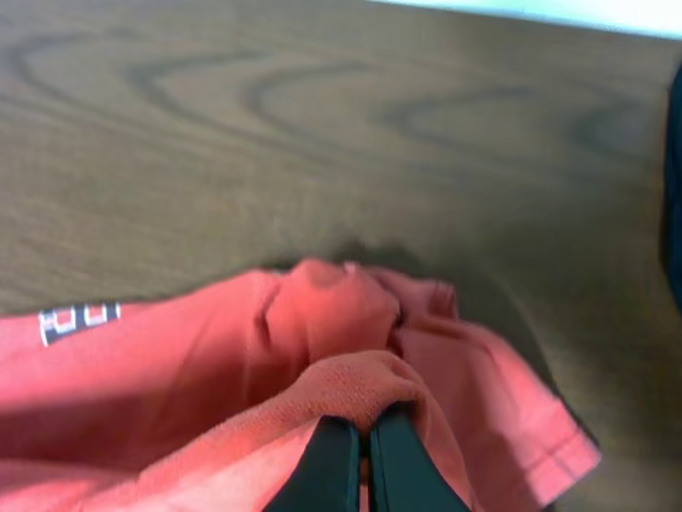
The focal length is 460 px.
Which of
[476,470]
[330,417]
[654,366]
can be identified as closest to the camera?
[330,417]

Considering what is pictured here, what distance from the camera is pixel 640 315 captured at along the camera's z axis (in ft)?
0.90

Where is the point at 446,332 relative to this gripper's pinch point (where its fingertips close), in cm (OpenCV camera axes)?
(5.2, 0.6, 14.7)

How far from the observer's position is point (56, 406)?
0.933 feet

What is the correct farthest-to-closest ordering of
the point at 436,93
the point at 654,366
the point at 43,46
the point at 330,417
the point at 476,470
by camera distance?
the point at 43,46 > the point at 436,93 > the point at 654,366 > the point at 476,470 > the point at 330,417

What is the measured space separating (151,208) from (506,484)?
0.28m

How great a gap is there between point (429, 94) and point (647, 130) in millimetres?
154

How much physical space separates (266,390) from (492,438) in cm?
12.7

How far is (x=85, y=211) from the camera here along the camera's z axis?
13.10 inches

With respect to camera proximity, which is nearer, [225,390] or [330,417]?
[330,417]

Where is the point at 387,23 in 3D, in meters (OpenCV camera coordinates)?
(0.036, -0.181, 0.356)

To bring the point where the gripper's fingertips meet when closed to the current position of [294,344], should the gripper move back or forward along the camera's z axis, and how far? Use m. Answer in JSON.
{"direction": "forward", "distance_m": 0.164}

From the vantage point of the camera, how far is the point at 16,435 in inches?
11.09

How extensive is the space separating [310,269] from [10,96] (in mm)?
299

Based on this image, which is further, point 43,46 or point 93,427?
point 43,46

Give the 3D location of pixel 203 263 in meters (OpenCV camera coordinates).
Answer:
(-0.091, 0.005, 0.313)

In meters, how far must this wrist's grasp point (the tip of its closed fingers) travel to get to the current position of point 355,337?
0.15

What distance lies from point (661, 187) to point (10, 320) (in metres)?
0.44

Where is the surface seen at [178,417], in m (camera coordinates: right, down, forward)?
(-0.095, 0.094, 0.273)

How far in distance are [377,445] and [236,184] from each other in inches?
11.09

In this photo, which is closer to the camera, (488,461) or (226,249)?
(488,461)

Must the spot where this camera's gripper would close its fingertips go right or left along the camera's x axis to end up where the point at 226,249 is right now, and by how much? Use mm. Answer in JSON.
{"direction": "left", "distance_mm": 81}

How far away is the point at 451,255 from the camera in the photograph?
0.30m

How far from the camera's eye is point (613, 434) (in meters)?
0.26

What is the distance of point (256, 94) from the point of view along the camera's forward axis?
34.8 cm

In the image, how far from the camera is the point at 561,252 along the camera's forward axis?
0.29 metres

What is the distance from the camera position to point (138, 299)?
1.017ft
